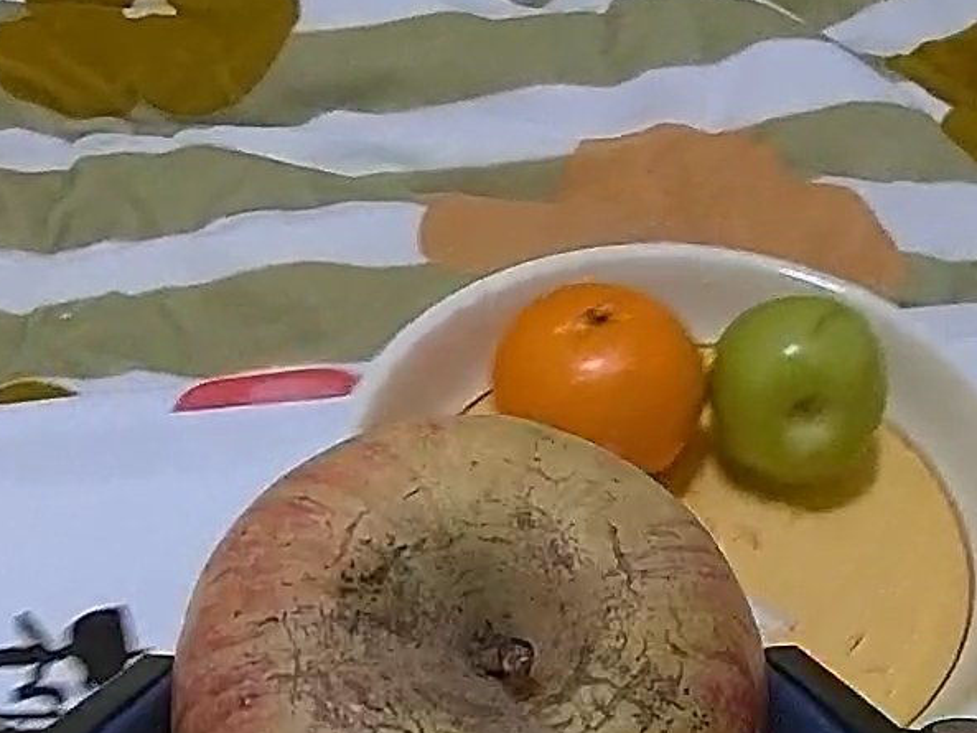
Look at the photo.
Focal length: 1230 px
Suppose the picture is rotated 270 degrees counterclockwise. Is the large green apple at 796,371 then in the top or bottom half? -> bottom
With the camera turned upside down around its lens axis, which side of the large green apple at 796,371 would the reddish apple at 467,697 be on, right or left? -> right
